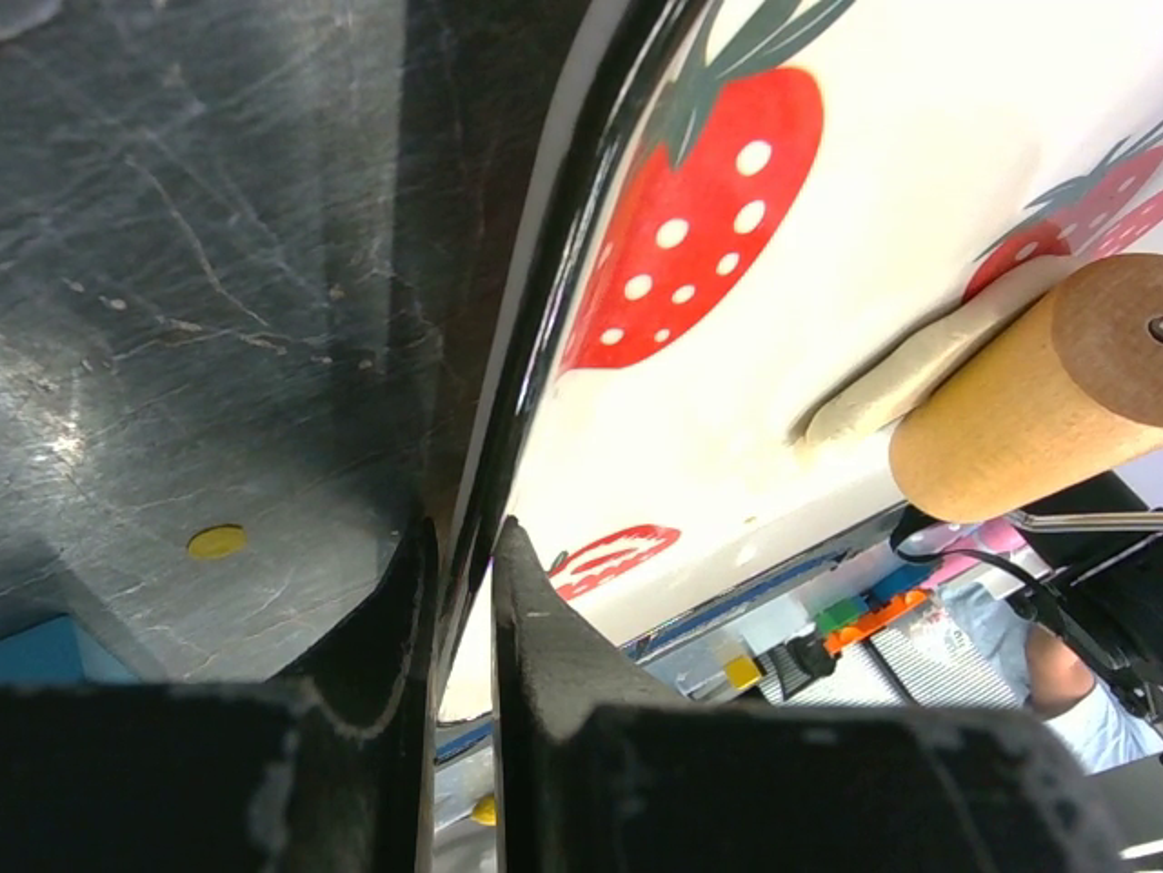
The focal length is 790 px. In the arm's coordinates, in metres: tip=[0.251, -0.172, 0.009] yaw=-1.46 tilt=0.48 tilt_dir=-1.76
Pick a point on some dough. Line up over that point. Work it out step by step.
Dough: pixel (896, 386)
Where the gripper would land: (457, 518)
Gap right in the picture ≈ 0.116 m
Gap up in the picture ≈ -0.019 m (measured in the arm's xy plane; from this camera angle, the point appears above the landing spot)
Picture right, in the arm's axes = (cos(yaw), sin(yaw)) = (cos(-1.46), sin(-1.46)) = (0.111, -0.994)
Picture up, in the arm's axes = (-sin(yaw), cos(yaw)) = (0.994, 0.111)
Move = gap right × picture right + gap up × picture up = 0.116 × (0.111, -0.994) + (-0.019) × (0.994, 0.111) = (-0.006, -0.117) m
New position = tip + move = (0.251, -0.172) + (-0.006, -0.117) = (0.245, -0.289) m
Distance to move = √((-0.006)² + (-0.117)²) = 0.117 m
Lined up to begin with (within 0.02 m)? 0.117 ≥ 0.02, so no
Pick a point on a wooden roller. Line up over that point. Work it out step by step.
Wooden roller: pixel (1078, 391)
Where the gripper would land: (457, 518)
Gap right in the picture ≈ 0.136 m
Gap up in the picture ≈ -0.003 m
Picture right, in the arm's axes = (cos(yaw), sin(yaw)) = (cos(-1.46), sin(-1.46)) = (0.111, -0.994)
Picture up, in the arm's axes = (-sin(yaw), cos(yaw)) = (0.994, 0.111)
Move = gap right × picture right + gap up × picture up = 0.136 × (0.111, -0.994) + (-0.003) × (0.994, 0.111) = (0.012, -0.136) m
New position = tip + move = (0.251, -0.172) + (0.012, -0.136) = (0.263, -0.308) m
Distance to move = √(0.012² + (-0.136)²) = 0.137 m
Lined up to begin with (within 0.02 m)? 0.137 ≥ 0.02, so no
